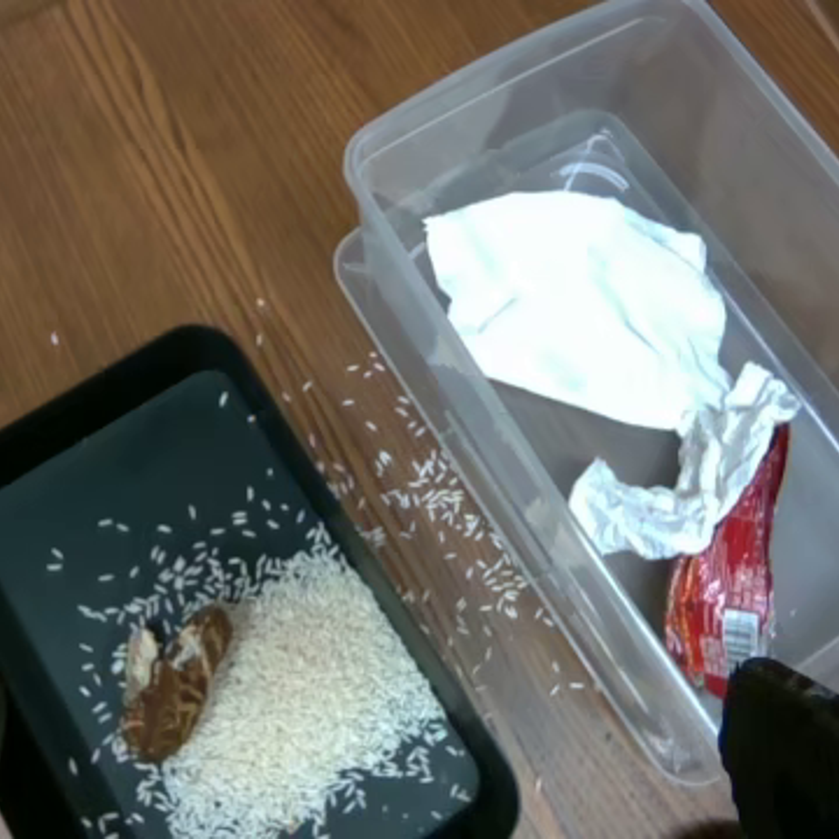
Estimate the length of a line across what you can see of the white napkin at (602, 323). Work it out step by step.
True span ≈ 19.4 cm
Edge pixels: (523, 194), (721, 518)
Span in pixels = sqrt((721 - 523)^2 + (518 - 194)^2) = 380 px
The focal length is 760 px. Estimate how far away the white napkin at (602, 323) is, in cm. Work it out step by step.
Depth = focal length * true span / span in pixels = 760 * 19.4 / 380 = 38.8 cm
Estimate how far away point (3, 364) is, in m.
0.396
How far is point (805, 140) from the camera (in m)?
0.326
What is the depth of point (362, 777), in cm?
34.9
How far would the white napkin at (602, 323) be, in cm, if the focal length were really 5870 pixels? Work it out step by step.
Depth = focal length * true span / span in pixels = 5870 * 19.4 / 380 = 299.7 cm
